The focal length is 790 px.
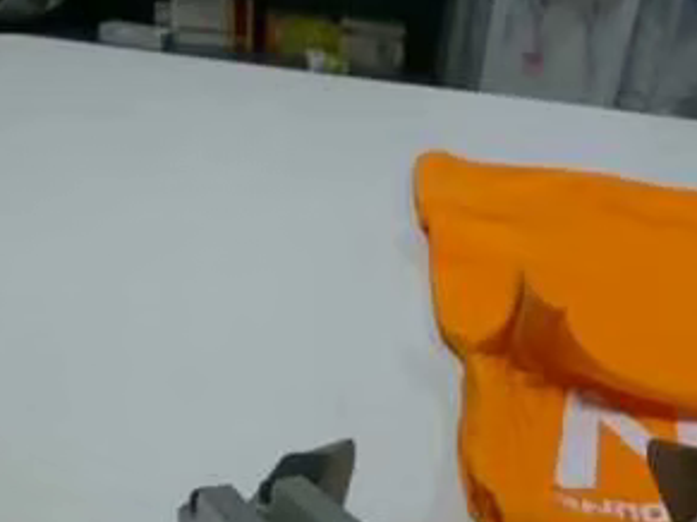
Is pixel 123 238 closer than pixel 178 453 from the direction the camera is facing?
No

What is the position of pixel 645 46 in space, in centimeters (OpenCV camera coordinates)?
(74.8, -54.2, 189.9)

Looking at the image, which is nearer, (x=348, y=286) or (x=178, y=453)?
(x=178, y=453)

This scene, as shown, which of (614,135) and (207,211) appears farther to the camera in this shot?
(614,135)

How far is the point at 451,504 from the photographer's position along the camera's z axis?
0.836 feet

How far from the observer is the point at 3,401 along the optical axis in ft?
0.941

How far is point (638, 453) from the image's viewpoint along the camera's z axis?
278mm

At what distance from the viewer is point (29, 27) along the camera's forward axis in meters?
1.760

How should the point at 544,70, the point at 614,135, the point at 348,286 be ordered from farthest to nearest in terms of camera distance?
the point at 544,70 → the point at 614,135 → the point at 348,286

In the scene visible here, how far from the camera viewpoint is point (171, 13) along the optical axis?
178.8cm

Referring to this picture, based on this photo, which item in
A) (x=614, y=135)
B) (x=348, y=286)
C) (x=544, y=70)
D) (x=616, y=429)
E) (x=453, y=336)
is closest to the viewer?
(x=616, y=429)

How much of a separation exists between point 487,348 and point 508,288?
0.059 meters

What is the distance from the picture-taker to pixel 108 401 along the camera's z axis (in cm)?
29.1

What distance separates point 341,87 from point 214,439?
1.286 feet

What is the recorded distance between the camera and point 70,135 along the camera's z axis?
19.17 inches

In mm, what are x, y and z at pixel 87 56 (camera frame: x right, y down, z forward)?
(-188, -150, 615)

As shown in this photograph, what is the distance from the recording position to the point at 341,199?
1.463ft

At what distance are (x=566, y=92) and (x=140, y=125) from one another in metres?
1.288

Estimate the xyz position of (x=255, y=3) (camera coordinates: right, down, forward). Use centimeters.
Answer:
(-20.3, -58.0, 183.6)

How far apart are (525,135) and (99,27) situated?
1423 millimetres

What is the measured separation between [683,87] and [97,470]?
6.606ft

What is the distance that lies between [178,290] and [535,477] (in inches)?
6.87

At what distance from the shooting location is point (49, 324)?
1.072 feet
